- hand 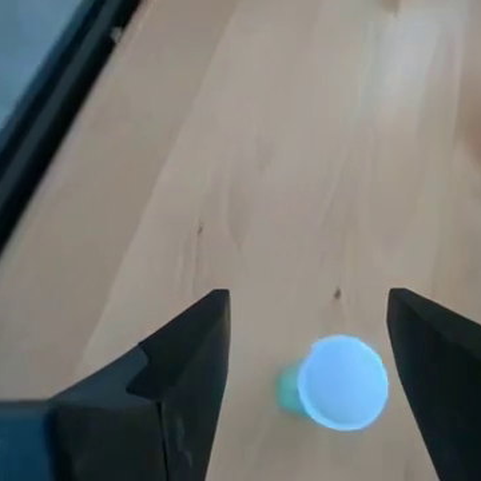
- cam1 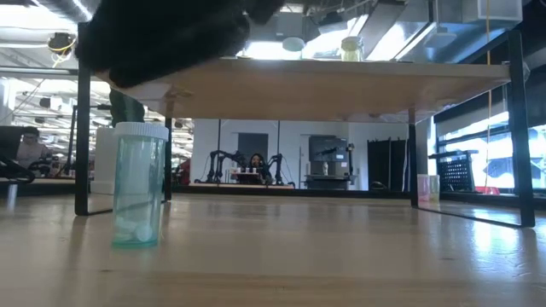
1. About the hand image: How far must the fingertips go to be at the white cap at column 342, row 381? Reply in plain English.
roughly 1.2 inches
